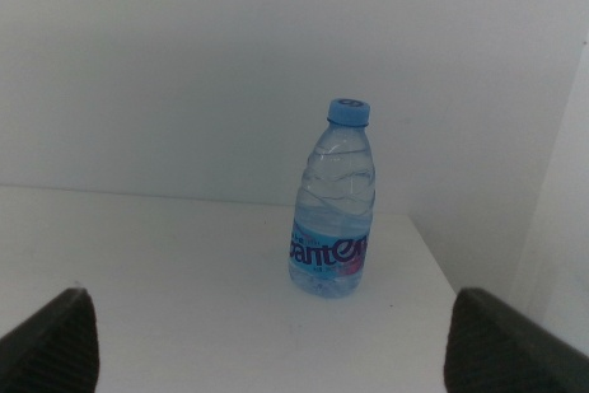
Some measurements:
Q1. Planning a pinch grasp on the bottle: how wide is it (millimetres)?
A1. 59 mm

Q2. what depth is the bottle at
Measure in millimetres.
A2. 440 mm

